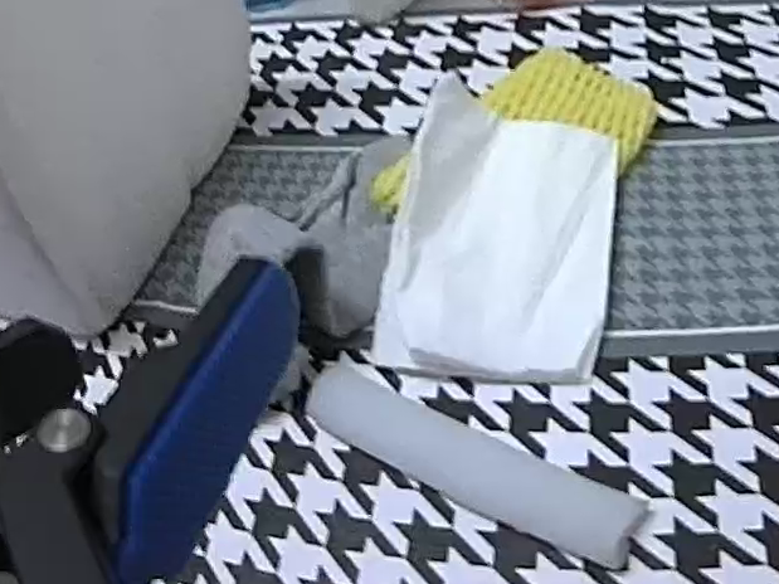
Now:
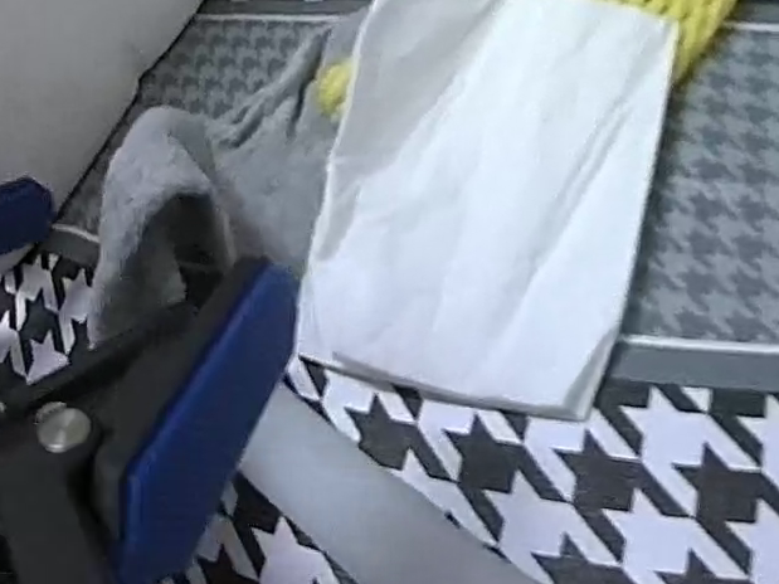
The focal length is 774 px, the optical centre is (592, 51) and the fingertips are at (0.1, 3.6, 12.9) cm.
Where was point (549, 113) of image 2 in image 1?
[541, 197]
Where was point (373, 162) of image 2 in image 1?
[428, 230]
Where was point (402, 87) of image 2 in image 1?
[445, 180]
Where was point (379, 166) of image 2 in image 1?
[432, 232]
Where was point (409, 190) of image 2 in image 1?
[455, 247]
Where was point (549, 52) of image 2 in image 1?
[537, 158]
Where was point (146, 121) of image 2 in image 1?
[235, 214]
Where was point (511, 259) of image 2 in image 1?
[527, 288]
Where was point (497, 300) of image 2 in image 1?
[521, 313]
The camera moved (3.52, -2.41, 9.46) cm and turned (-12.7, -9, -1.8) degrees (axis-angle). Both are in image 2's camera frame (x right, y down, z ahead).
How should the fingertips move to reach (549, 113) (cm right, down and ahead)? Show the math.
In image 1: (541, 197)
Lens distortion: small
With the camera's turn undone = (541, 197) rotated by (12.7, 9, 1.8) degrees = (661, 24)
Shift in x = 661 - 549 = 112 px
Pixels from centre = 661 - 592 = 69 px
Depth = (focal length × move right - pixels from centre × move ahead) / shift = (774 × 3.52 - 69 × 9.46) / 112 = (2724.48 - 652.74) / 112 = 2071.74 / 112 = 18.5 cm
Right of the camera = (x - centre x) × depth / focal length = (549 - 592) × 18.5 / 774 = -1.0 cm
Down from the camera = (y - centre y) × depth / focal length = (113 - 51) × 18.5 / 774 = 1.5 cm
From the fingertips = (right, down, depth) - fingertips = (-1.0, 1.5, 18.5) - (0.1, 3.6, 12.9) = (-1.1, -2.1, 5.6) cm
Between the fingers? no
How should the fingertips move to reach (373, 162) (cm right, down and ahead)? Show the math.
In image 1: (428, 230)
Lens distortion: small
With the camera's turn undone = (428, 230) rotated by (12.7, 9, 1.8) degrees = (552, 50)
Shift in x = 552 - 373 = 179 px
Pixels from centre = 552 - 592 = -40 px
Depth = (focal length × move right - pixels from centre × move ahead) / shift = (774 × 3.52 - (-40) × 9.46) / 179 = (2724.48 - (-378.4)) / 179 = 3102.88 / 179 = 17.3 cm
Right of the camera ≈ -5.1 cm
Down from the camera ≈ 2.6 cm
From the fingertips = (right, down, depth) - fingertips = (-5.1, 2.6, 17.3) - (0.1, 3.6, 12.9) = (-5.2, -1.0, 4.4) cm
Between the fingers? no
